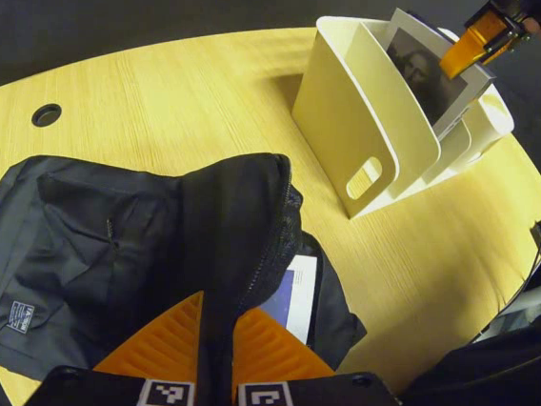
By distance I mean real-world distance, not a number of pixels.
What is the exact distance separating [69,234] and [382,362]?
452 mm

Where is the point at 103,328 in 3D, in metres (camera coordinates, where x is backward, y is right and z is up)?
(-0.260, -0.166, -0.155)

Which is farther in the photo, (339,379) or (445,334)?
(445,334)

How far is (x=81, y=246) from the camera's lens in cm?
29.2

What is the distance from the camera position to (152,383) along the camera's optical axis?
67 millimetres

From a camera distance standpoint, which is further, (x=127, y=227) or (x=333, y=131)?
(x=333, y=131)

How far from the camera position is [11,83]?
417 mm

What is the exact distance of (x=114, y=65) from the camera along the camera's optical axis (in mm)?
486

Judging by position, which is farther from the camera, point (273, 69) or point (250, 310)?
point (273, 69)

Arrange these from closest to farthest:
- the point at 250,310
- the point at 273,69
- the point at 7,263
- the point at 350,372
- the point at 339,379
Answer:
1. the point at 339,379
2. the point at 250,310
3. the point at 7,263
4. the point at 350,372
5. the point at 273,69

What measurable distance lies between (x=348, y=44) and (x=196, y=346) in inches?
17.30

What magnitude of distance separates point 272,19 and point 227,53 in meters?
0.148

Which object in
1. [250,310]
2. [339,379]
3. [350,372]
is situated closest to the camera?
[339,379]

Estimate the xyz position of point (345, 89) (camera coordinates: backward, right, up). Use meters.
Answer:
(-0.337, 0.095, 0.151)

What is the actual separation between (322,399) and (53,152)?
50.4 cm

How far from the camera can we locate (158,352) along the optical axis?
0.088 m

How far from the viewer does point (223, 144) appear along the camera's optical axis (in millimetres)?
451

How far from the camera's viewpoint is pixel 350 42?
1.211 feet

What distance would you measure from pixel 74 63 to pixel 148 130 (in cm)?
28.6

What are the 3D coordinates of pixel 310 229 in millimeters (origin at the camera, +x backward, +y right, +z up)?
(-419, 57, -41)

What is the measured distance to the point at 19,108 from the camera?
40.7cm

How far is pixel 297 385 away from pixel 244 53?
0.633 m

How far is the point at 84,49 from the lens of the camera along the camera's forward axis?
0.425 meters
